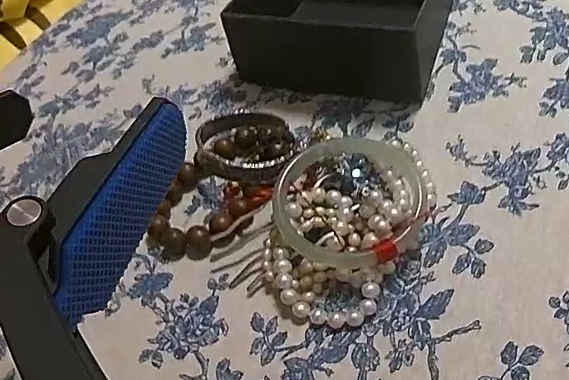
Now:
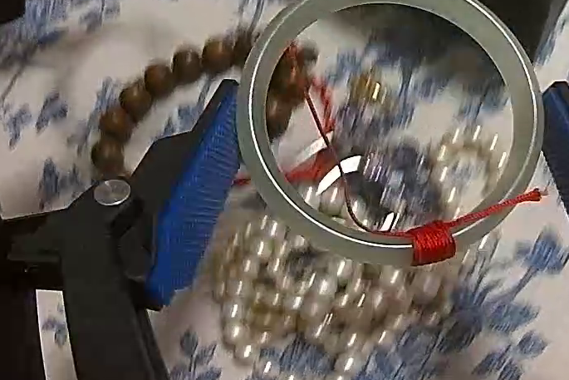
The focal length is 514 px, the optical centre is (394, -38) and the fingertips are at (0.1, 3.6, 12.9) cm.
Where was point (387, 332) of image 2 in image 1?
[388, 265]
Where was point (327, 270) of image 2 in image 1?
[335, 238]
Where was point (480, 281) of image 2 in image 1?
[434, 220]
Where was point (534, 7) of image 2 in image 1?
[412, 66]
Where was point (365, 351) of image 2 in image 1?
[378, 280]
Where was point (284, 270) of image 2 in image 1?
[307, 247]
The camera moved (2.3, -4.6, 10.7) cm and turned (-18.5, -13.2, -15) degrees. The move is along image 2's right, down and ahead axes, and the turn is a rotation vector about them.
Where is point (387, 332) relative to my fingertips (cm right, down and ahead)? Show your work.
Match in image 1: (388, 265)
Lens distortion: too large to triangulate
Estimated depth: about 12.5 cm
Right of the camera: about -0.2 cm
Down from the camera: about 11.2 cm
Offset = (right, down, depth) - fingertips = (-0.2, 11.2, 12.5) - (0.1, 3.6, 12.9) = (-0.3, 7.6, -0.4) cm
Between the fingers? no
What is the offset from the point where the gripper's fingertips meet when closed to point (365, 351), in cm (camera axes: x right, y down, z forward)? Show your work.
Match in image 1: (378, 280)
Lens distortion: too large to triangulate
Estimated depth: about 12.1 cm
Right of the camera: about -0.9 cm
Down from the camera: about 11.7 cm
Offset = (right, down, depth) - fingertips = (-0.9, 11.7, 12.1) - (0.1, 3.6, 12.9) = (-1.0, 8.1, -0.8) cm
Between the fingers? no
